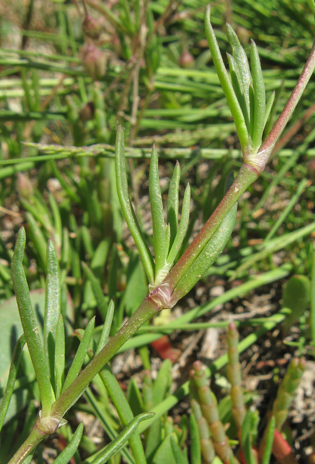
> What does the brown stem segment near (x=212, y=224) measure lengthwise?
Roughly 0.020 m.
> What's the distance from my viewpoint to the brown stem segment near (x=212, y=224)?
The brown stem segment near (x=212, y=224) sits about 0.074 m away.
